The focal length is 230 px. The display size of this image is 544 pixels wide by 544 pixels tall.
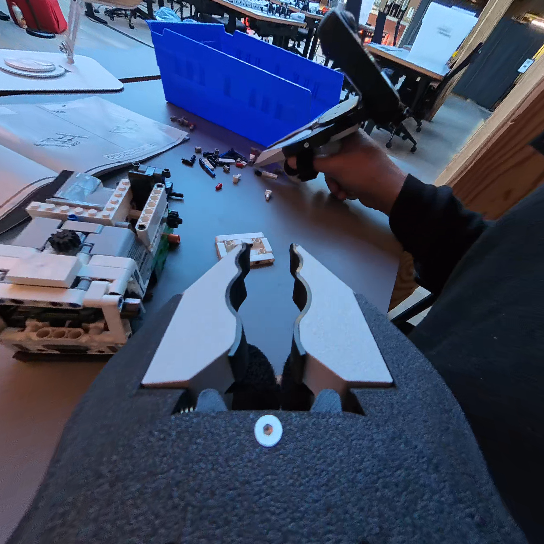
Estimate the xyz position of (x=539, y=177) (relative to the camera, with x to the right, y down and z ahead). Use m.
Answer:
(0.615, -0.217, 0.524)

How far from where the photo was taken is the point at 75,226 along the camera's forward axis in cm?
14.2

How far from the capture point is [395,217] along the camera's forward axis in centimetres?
30.7

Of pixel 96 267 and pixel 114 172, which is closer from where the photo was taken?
pixel 96 267

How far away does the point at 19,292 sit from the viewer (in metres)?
0.112

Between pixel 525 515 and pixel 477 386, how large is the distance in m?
0.063

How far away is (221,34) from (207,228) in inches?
19.81

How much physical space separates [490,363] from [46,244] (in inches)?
11.14

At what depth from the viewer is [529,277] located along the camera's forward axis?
159 mm

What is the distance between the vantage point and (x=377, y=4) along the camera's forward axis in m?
4.417

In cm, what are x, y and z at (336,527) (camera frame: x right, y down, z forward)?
(1.1, 4.2, 3.8)

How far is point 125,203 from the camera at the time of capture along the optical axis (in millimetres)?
175

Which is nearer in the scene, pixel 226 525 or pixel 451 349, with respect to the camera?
pixel 226 525

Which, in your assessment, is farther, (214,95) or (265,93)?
(214,95)

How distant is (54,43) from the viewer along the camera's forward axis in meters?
2.372

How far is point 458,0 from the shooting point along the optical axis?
14.227ft

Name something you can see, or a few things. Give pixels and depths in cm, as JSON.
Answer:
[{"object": "half-built lego model", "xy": [79, 259], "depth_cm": 13.0}, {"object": "small white sub-assembly", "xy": [244, 248], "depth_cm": 12.8}, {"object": "blue bin", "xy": [244, 79], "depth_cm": 34.4}, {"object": "open instruction booklet", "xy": [74, 129], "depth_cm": 29.7}, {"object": "dark table", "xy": [294, 212], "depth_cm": 31.2}]

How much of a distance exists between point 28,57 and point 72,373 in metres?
0.574
